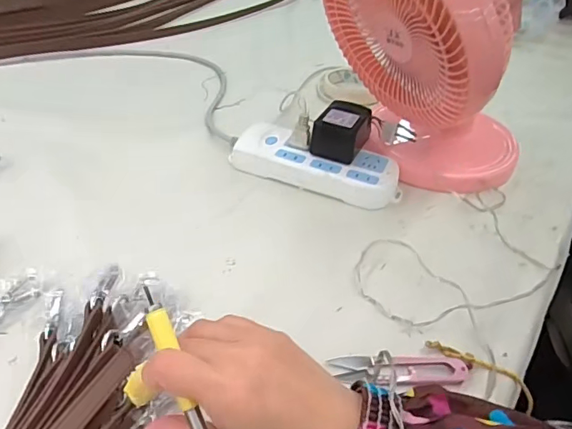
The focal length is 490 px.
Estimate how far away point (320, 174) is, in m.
0.544
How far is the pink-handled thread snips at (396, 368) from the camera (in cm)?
37.6
